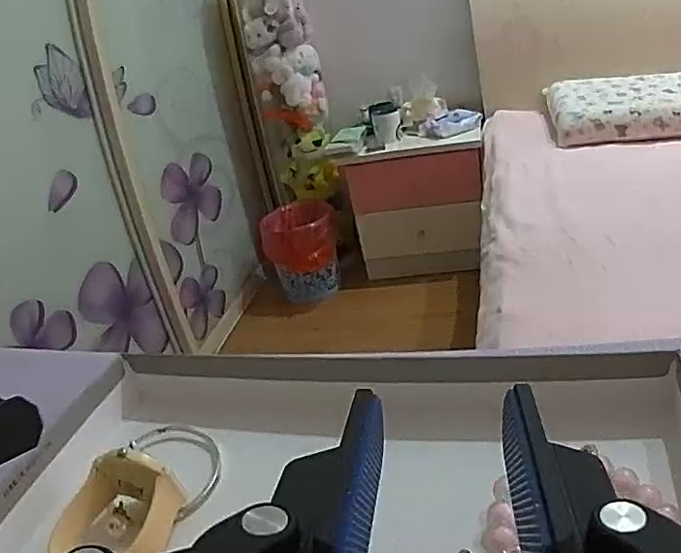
- pixel (102, 40) distance from lens: 1.42 meters
- pixel (599, 237) or pixel (243, 307) in front: pixel (599, 237)
- pixel (278, 317) depth value: 2.03 meters
